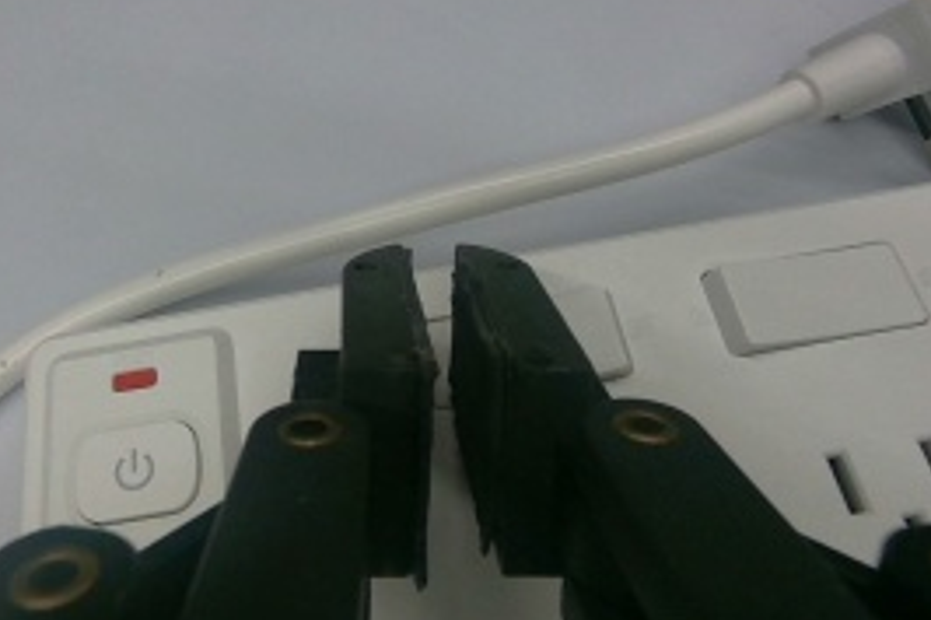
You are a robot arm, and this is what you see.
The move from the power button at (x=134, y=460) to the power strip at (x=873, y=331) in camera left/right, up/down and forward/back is 4.2 in to the right, 0.7 in up and 0.0 in forward.
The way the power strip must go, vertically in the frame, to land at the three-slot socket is down.
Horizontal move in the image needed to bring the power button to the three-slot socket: right.
